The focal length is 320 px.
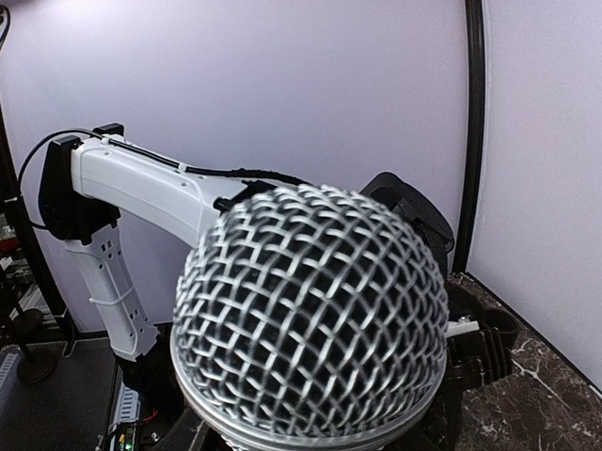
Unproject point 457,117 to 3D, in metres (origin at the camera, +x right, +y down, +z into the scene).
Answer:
(0.384, -0.252, 0.653)

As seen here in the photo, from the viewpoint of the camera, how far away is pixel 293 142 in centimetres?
58.9

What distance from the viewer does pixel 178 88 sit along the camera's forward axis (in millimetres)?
505

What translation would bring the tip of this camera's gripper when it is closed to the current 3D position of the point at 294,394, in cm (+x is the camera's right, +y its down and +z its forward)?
(0.0, -2.0, -3.7)

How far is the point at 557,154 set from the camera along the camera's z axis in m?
0.458

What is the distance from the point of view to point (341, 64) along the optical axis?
552 millimetres

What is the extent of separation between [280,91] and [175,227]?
1.274 feet

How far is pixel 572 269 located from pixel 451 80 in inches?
18.74

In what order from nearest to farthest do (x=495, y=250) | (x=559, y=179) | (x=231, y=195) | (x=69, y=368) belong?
(x=231, y=195) → (x=559, y=179) → (x=69, y=368) → (x=495, y=250)

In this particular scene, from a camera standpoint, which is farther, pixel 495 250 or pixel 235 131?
pixel 495 250

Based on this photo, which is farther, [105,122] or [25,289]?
[25,289]

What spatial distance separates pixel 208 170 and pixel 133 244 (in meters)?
0.417

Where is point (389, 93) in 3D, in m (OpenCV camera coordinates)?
(0.198, -0.269, 0.595)

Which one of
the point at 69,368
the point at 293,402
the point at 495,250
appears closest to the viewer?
the point at 293,402

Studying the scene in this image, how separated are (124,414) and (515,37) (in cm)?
104.1

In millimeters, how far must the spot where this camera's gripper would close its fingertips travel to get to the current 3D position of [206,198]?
172

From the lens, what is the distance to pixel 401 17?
53.5 centimetres

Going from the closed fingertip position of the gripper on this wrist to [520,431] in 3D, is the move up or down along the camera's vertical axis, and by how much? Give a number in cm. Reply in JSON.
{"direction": "down", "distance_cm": 27.3}

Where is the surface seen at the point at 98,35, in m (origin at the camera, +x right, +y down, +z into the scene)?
(-0.341, -0.336, 0.426)

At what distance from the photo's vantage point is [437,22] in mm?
553

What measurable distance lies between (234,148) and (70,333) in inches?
22.55

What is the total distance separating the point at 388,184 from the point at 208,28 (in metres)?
0.465

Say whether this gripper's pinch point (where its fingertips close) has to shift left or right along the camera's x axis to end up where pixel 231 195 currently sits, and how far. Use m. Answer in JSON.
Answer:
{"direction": "left", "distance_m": 0.046}

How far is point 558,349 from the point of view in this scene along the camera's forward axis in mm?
480

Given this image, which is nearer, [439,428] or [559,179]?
[439,428]

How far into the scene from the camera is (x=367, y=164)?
64.3 cm

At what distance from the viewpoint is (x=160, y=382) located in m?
0.441
